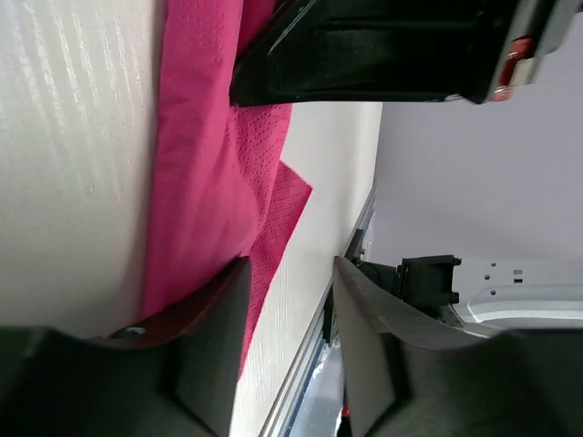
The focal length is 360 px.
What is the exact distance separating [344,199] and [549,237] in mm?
492

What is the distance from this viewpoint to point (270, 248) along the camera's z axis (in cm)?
17.6

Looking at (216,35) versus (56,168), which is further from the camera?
(216,35)

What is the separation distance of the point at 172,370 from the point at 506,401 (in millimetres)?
53

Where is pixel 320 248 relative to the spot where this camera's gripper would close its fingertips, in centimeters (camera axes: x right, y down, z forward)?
(2.6, 0.5, 17.6)

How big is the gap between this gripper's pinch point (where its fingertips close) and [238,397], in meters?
0.089

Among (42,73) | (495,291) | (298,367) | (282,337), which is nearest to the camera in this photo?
(42,73)

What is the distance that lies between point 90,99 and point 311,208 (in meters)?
0.204

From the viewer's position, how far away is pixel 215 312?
0.319ft

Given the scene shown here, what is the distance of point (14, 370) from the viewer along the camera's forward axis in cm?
3.3

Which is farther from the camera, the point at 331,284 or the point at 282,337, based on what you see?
the point at 331,284

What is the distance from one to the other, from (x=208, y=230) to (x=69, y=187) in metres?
0.053

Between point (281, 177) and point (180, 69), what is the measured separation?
0.085 meters

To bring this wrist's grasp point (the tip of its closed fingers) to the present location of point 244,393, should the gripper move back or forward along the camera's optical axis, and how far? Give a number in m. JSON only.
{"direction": "forward", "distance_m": 0.046}

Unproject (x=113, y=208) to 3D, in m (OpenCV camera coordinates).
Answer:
(-0.043, -0.004, 0.084)

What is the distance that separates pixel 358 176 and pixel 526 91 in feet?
1.138

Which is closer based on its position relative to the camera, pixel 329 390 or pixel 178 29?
pixel 178 29

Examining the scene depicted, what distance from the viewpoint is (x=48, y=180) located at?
68mm

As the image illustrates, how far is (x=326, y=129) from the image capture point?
27.4cm

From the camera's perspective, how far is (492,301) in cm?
38.2

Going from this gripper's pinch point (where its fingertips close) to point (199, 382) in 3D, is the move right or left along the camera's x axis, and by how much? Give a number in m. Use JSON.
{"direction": "left", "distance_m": 0.020}

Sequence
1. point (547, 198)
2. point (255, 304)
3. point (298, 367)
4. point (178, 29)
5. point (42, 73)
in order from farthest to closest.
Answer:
1. point (547, 198)
2. point (298, 367)
3. point (255, 304)
4. point (178, 29)
5. point (42, 73)

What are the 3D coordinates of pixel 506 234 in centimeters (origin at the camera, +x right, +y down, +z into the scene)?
(41.5, 2.0, 68.9)

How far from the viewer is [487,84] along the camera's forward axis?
0.395ft

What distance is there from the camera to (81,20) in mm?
69

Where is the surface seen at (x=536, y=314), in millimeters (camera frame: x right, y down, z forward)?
(248, 92, 361)

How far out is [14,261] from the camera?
0.065m
